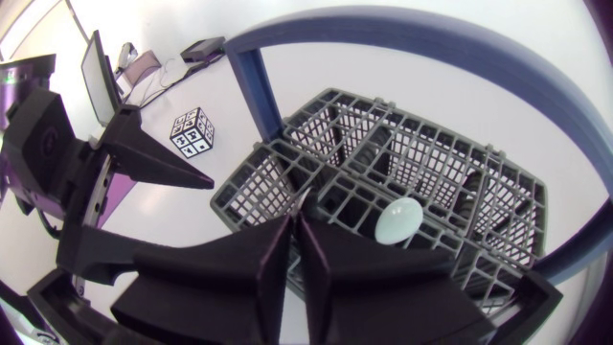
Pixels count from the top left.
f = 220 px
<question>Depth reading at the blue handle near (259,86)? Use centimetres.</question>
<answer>12.8 centimeters</answer>
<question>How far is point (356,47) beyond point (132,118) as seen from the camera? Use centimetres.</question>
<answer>36.0 centimeters</answer>
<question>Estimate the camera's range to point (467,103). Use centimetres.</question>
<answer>28.8 centimeters</answer>
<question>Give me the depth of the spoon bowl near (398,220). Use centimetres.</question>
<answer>8.5 centimeters</answer>
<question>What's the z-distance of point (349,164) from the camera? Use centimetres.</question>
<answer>13.4 centimeters</answer>
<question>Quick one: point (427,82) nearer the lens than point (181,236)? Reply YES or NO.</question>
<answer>NO</answer>
